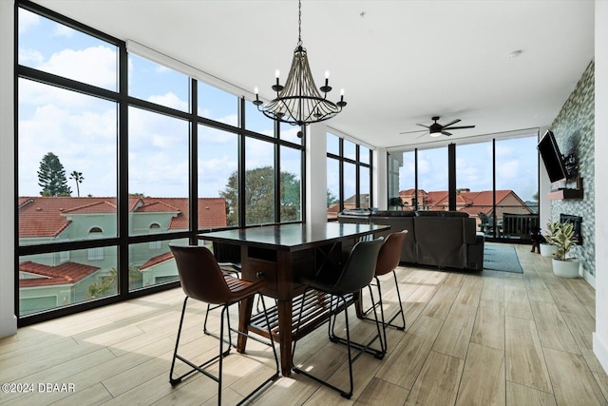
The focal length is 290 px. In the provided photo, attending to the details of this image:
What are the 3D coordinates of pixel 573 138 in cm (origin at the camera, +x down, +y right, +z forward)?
(-102, 425, 453)

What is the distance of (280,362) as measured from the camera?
6.35ft

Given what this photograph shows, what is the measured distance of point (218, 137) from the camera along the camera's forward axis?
4.26 metres

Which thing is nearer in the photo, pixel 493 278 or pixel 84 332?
pixel 84 332

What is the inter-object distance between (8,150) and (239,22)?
2307mm

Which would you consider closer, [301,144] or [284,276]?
[284,276]

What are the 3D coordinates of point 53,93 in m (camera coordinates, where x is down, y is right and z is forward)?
(-1.05, -2.40, 2.75)

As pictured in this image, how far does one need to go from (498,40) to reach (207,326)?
4.21m

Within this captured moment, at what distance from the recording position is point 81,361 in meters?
1.97

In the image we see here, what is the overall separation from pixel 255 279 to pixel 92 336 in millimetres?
1546

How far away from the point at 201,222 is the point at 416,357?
3.07 meters

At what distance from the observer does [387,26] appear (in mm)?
2930

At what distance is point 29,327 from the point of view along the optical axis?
98.0 inches

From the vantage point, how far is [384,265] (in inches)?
87.4

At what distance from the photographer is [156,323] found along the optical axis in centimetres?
258

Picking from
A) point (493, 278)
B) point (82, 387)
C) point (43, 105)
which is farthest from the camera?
point (493, 278)

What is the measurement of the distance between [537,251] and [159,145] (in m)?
7.23

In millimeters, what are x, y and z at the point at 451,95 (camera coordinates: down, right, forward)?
(-1823, 2509, 4879)

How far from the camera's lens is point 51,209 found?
2729 millimetres

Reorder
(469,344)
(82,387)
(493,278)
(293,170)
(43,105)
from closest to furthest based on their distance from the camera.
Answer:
(82,387) < (469,344) < (43,105) < (493,278) < (293,170)

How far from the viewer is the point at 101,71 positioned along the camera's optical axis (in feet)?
10.0

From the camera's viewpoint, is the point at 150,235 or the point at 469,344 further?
the point at 150,235

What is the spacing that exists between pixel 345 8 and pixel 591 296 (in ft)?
13.2
